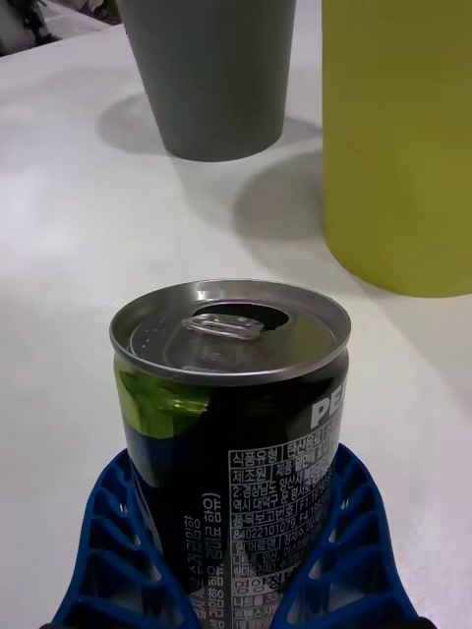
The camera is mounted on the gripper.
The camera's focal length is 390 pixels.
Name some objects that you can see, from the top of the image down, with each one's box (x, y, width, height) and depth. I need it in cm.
1. gray cup: [118, 0, 178, 161], 36.9 cm
2. yellow-green cup: [324, 0, 148, 297], 18.5 cm

